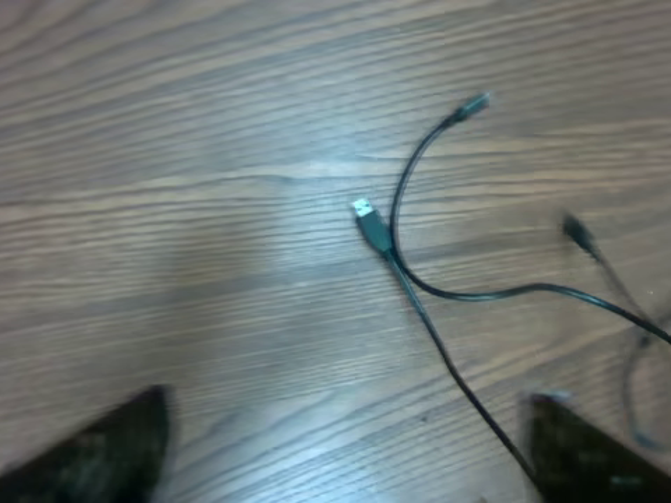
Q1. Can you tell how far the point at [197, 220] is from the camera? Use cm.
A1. 30.7 cm

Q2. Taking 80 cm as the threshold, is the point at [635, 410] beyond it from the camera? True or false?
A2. False

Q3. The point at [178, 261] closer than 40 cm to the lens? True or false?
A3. True

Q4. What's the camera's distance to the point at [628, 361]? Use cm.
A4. 36.2 cm

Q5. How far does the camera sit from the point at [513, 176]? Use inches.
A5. 13.3 in

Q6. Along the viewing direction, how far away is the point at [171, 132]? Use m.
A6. 0.302 m

